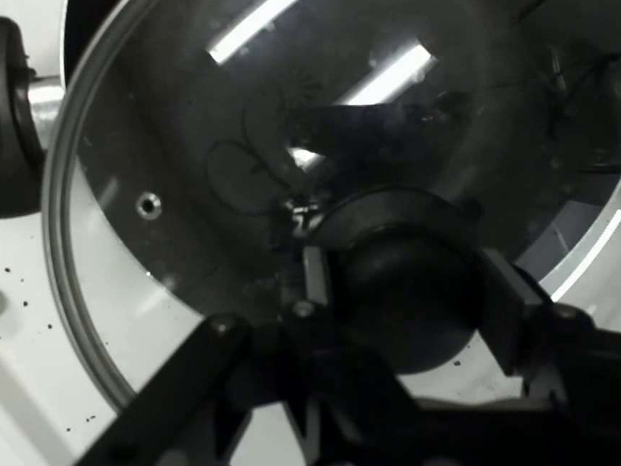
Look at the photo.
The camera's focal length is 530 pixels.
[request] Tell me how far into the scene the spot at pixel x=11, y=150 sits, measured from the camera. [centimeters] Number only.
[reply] 21.1
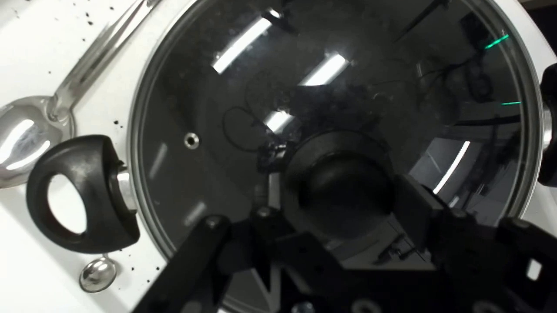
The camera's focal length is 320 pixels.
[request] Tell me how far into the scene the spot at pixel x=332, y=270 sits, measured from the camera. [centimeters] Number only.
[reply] 8.7
